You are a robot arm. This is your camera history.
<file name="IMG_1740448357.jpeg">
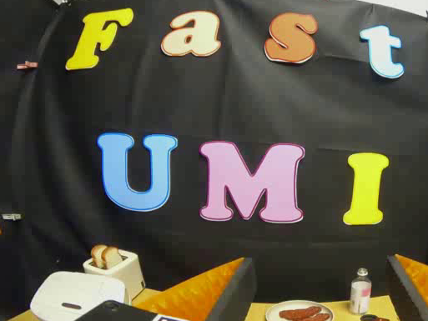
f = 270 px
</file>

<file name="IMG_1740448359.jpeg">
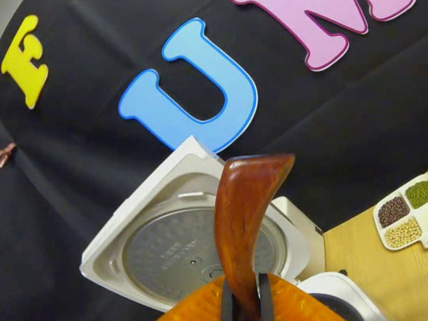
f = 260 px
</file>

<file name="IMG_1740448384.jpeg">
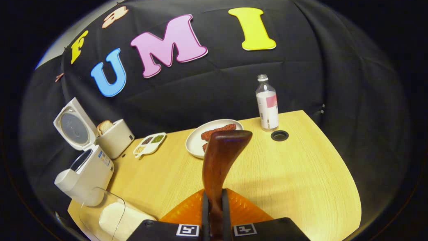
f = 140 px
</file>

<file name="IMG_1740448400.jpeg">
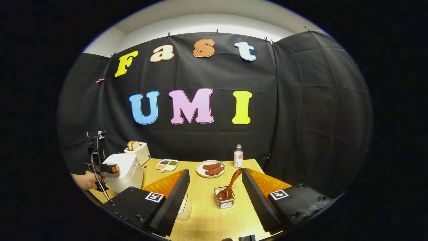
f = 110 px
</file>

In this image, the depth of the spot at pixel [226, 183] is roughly 51.0 centimeters.
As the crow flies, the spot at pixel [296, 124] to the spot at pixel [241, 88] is 55.1 centimeters.
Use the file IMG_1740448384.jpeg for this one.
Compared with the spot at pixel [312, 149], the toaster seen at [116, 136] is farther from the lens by 31.8 centimeters.
